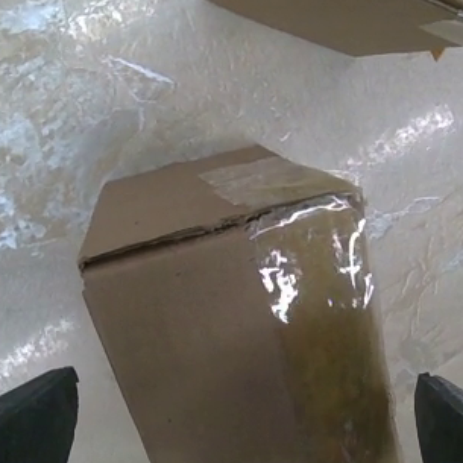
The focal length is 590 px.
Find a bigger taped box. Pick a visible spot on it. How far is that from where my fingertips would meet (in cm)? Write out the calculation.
Where the fingertips would meet: at (245, 382), depth ≈ 14.8 cm
Bigger taped box: at (229, 283), depth ≈ 12.7 cm
Forward = object depth − fingertip depth = 12.7 − 14.8 = -2.1 cm
Right of the fingertips ≈ -0.2 cm
Down from the fingertips ≈ -2.5 cm
Total distance = √(forward² + right² + down²) = √((-2.1)² + (-0.2)² + (-2.5)²) = 3.3 cm
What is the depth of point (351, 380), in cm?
13.9
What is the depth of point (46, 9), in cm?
19.3
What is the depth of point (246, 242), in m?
0.12
